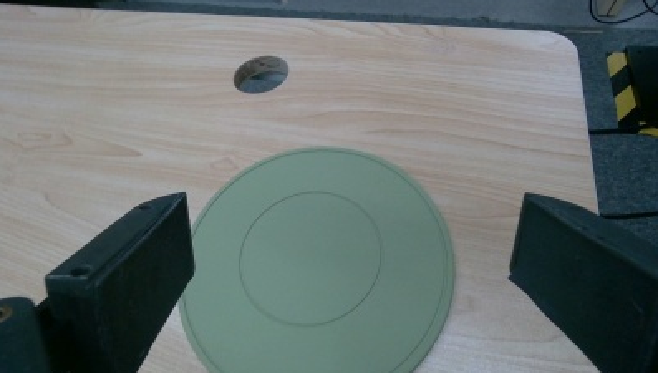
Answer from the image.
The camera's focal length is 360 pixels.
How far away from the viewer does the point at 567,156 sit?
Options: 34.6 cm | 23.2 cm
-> 23.2 cm
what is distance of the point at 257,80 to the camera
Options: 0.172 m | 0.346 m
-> 0.346 m
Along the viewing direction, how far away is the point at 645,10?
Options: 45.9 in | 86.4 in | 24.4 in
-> 45.9 in
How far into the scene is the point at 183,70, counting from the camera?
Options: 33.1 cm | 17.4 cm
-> 33.1 cm
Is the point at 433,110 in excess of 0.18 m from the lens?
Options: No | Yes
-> Yes
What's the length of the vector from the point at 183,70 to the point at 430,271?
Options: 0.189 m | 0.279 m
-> 0.279 m
